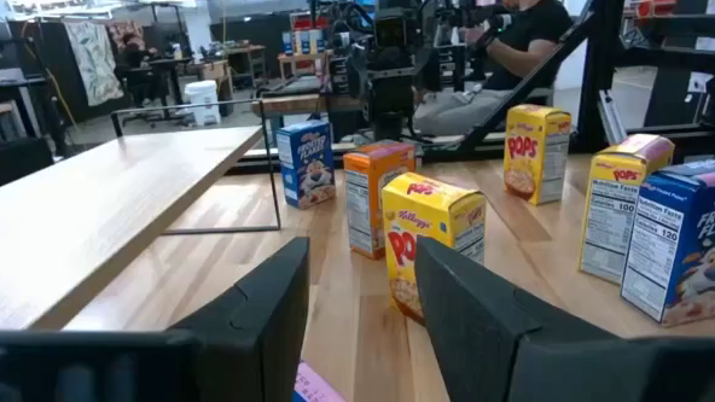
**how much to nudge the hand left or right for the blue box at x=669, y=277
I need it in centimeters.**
24.7 cm to the right.

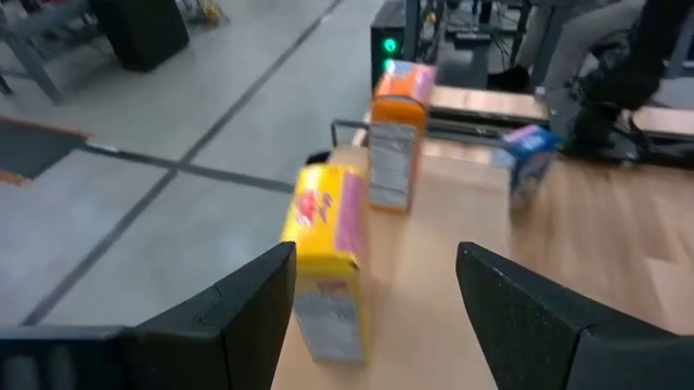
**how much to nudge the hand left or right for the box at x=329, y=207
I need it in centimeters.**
2.1 cm to the left.

